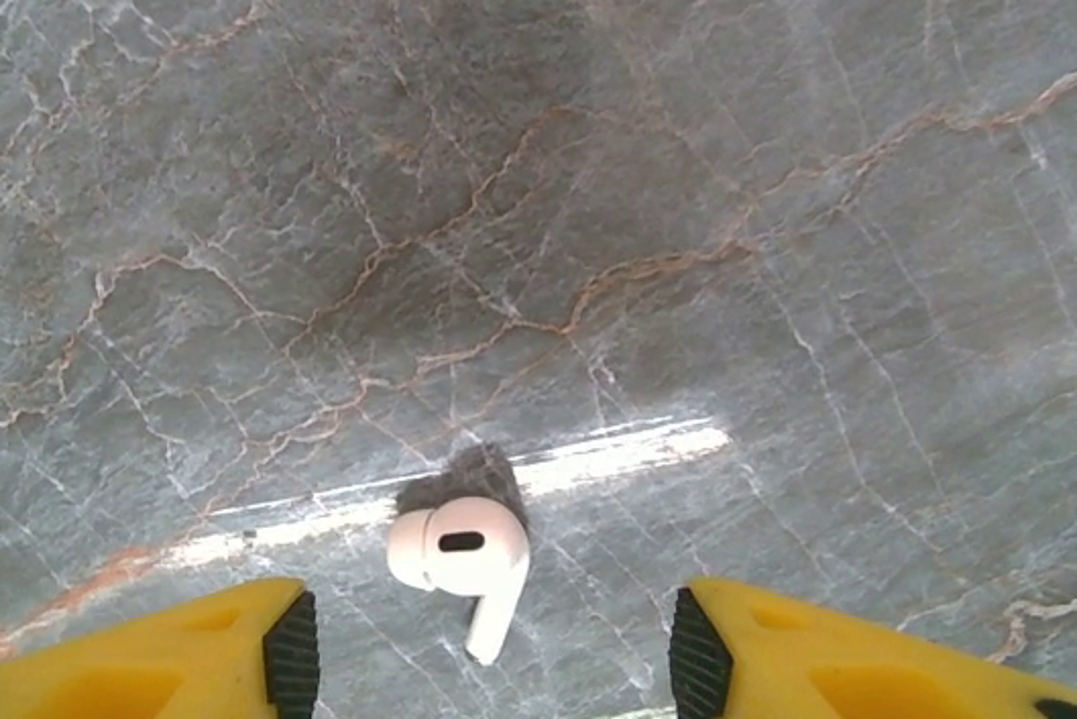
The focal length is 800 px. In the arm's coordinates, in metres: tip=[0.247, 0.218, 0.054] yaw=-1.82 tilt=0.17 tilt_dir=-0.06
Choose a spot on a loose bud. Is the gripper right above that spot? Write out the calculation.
Loose bud: at (459, 561)
Spot straight below the gripper: (501, 457)
Error right in the image ≈ -0.006 m
Error up in the image ≈ -0.013 m
Image right, in the arm's axes = (cos(yaw), sin(yaw)) = (cos(-1.82), sin(-1.82)) = (-0.247, -0.969)
Image up, in the arm's axes = (-sin(yaw), cos(yaw)) = (0.969, -0.247)
Move = error right × image right + error up × image up = -0.006 × (-0.247, -0.969) + (-0.013) × (0.969, -0.247) = (-0.011, 0.009) m
Goal = tip + move = (0.247, 0.218) + (-0.011, 0.009) = (0.236, 0.227) m
Distance to move = √((-0.011)² + 0.009²) = 0.014 m
Lined up (within 0.02 m)? 0.014 < 0.02, so yes
